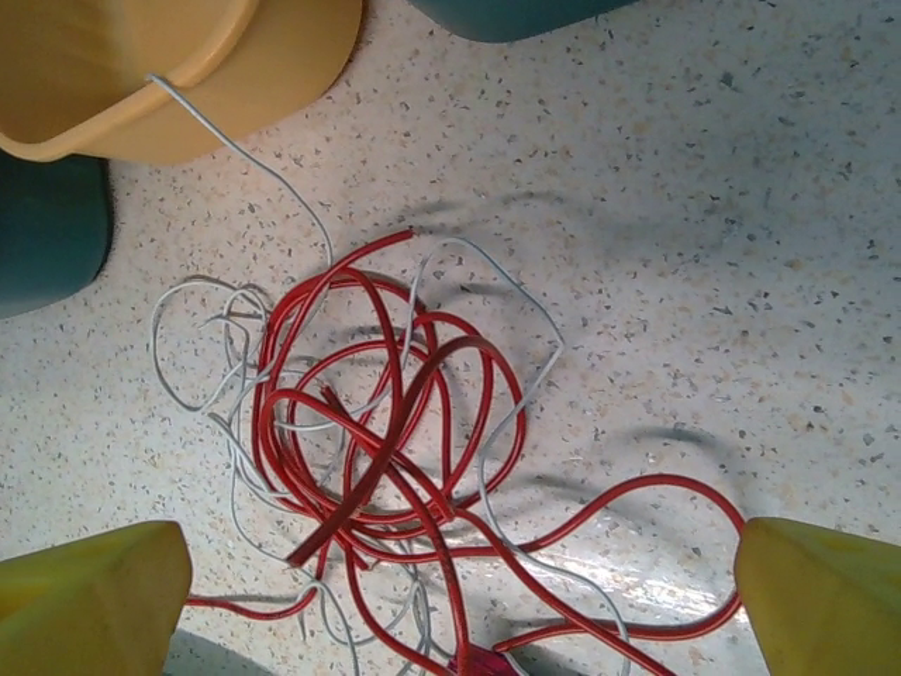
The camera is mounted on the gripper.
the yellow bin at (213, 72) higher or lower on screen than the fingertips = higher
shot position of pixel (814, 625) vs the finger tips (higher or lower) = lower
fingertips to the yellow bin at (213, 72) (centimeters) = 15.9
